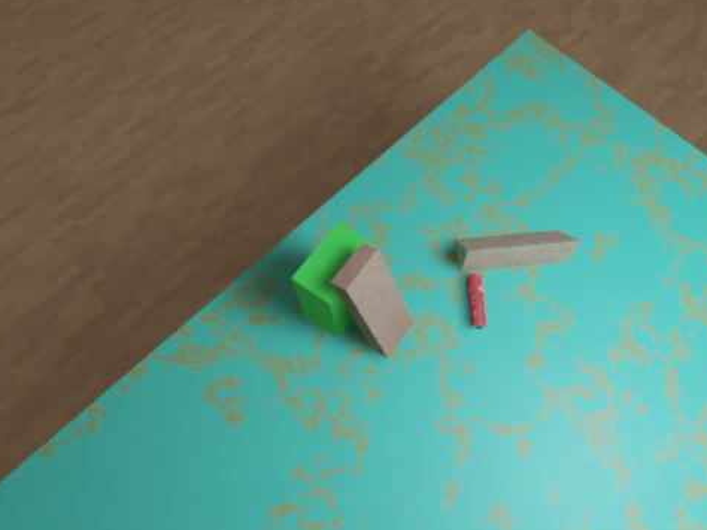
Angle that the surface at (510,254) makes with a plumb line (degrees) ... 1 degree
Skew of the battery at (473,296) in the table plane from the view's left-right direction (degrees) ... 89 degrees
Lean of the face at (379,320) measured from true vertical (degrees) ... 20 degrees
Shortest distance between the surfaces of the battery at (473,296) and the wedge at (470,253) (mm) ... 11 mm
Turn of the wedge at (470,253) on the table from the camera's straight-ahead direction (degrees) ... 89 degrees
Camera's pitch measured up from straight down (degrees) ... 23 degrees
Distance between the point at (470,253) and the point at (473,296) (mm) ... 60 mm
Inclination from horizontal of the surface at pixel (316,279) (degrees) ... 0 degrees
